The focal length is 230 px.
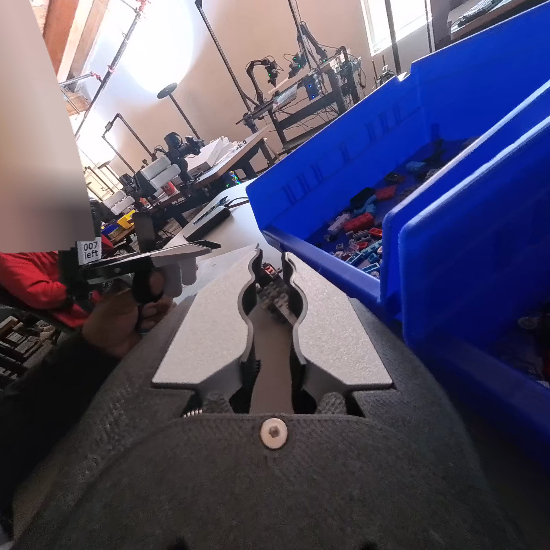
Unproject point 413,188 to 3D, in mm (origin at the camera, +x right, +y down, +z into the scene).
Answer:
(160, -100, 267)

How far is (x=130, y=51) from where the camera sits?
381.3cm

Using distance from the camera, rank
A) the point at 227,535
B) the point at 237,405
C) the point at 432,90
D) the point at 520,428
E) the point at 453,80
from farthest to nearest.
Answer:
1. the point at 432,90
2. the point at 453,80
3. the point at 237,405
4. the point at 520,428
5. the point at 227,535

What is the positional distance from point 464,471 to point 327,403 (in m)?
0.03

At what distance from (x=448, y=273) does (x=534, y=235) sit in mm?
52

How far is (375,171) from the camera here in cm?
32.5

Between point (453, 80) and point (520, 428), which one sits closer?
point (520, 428)

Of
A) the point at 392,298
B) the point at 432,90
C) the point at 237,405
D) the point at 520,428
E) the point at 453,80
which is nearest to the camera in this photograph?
the point at 520,428

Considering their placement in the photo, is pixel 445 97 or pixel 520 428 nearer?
pixel 520 428

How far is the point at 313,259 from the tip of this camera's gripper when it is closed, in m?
0.05

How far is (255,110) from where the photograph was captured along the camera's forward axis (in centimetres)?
284.2

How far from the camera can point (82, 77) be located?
4.23m

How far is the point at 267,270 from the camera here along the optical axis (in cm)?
26.1

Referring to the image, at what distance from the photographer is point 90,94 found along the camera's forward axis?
491.6cm

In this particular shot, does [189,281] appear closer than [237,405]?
No

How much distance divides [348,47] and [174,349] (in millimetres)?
4072

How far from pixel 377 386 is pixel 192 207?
1742 mm

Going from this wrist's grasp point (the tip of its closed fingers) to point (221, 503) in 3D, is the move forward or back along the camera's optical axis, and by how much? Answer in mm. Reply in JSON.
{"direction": "back", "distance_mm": 112}

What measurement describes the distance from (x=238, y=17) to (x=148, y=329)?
431.4cm

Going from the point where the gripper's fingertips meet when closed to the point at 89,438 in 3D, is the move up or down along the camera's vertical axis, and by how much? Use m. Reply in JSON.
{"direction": "down", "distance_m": 0.052}

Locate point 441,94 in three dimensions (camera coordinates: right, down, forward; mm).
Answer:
(209, -226, 290)

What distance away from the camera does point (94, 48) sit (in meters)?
4.03

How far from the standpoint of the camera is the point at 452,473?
49mm

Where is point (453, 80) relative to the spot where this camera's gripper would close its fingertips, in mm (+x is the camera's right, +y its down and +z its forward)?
(212, -214, 118)

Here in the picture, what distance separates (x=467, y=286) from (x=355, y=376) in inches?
3.18

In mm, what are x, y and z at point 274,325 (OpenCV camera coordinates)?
(0, 51, 235)

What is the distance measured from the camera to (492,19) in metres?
1.18
